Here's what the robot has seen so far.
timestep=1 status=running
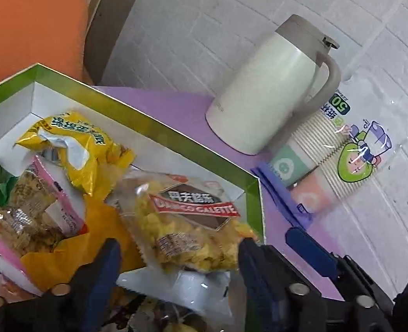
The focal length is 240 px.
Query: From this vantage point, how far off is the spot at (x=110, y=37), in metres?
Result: 0.844 m
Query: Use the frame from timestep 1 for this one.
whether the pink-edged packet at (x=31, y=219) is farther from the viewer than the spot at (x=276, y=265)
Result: yes
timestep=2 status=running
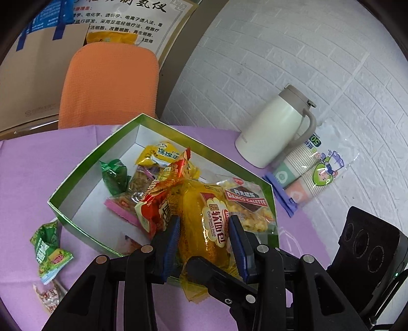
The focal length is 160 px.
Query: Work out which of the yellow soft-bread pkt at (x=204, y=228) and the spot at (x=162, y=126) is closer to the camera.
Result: the yellow soft-bread pkt at (x=204, y=228)
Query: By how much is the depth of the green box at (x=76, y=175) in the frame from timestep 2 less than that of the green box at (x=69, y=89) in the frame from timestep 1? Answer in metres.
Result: 0.081 m
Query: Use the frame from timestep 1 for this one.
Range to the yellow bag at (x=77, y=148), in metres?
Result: 0.176 m
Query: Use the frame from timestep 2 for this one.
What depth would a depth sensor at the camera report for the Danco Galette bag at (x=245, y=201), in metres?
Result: 0.204 m
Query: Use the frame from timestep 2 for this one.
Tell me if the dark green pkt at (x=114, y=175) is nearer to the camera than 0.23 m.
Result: yes
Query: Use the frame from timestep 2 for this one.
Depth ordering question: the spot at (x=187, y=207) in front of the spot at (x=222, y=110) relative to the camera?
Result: yes
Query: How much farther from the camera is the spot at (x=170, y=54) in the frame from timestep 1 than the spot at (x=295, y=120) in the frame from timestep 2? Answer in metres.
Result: 0.317 m
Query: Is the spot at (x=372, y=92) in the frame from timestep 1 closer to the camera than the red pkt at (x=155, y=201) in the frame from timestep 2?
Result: no
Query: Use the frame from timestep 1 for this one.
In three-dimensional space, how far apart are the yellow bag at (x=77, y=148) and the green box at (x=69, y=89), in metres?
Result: 0.082 m
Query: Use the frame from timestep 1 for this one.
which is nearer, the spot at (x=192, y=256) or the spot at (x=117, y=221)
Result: the spot at (x=192, y=256)
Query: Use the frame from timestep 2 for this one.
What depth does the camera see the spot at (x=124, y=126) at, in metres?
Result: 0.202 m
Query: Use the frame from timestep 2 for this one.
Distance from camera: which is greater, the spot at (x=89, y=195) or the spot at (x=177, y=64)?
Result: the spot at (x=177, y=64)
